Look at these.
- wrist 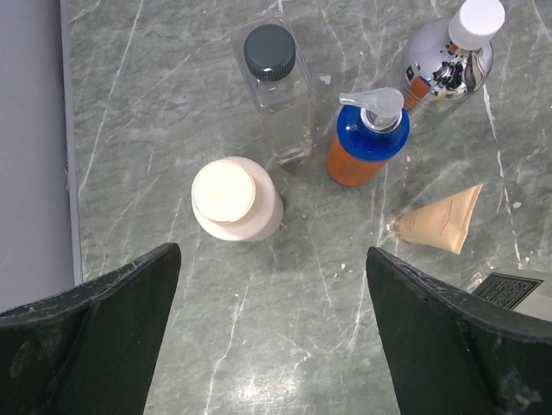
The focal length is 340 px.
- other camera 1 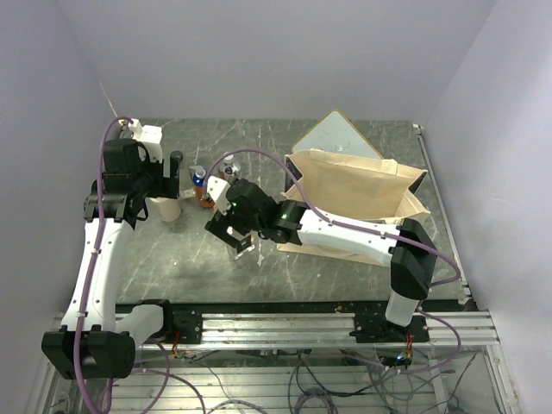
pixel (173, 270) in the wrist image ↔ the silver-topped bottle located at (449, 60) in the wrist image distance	26.2cm
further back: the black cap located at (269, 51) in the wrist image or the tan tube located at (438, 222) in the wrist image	the tan tube
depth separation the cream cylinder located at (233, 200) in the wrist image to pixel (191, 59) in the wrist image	18.0cm
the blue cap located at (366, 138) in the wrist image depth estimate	25.3cm
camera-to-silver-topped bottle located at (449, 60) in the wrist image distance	26.5cm
